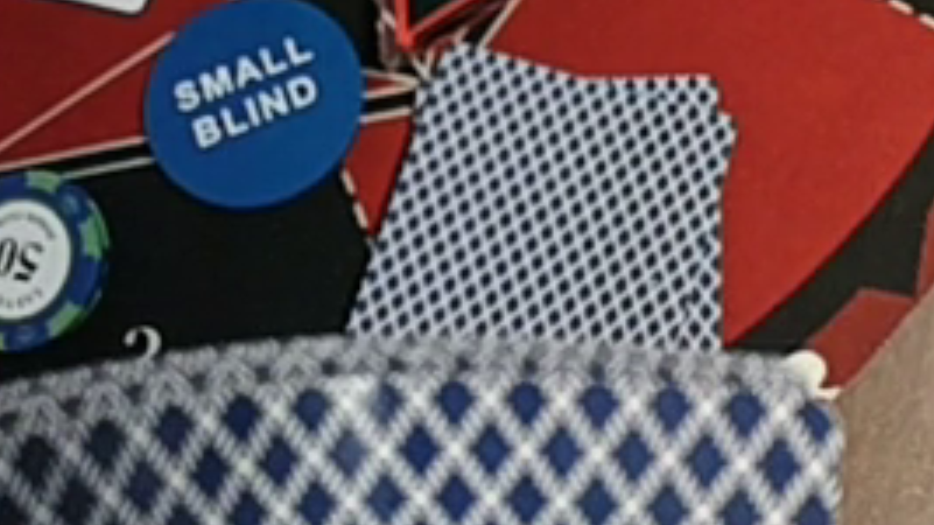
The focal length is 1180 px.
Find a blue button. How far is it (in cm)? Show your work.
Pixel: (257, 85)
Opposite edges: (148, 101), (362, 101)
Size in the image = 362 − 148 = 214 px
Actual size ≈ 4.7 cm
Distance = focal length × actual size ÷ size in the image = 1180 × 4.7 ÷ 214 = 25.9 cm
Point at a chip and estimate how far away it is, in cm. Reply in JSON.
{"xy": [26, 250], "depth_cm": 24.6}
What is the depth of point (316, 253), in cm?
24.0
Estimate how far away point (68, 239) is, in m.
0.24
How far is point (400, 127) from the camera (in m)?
0.24
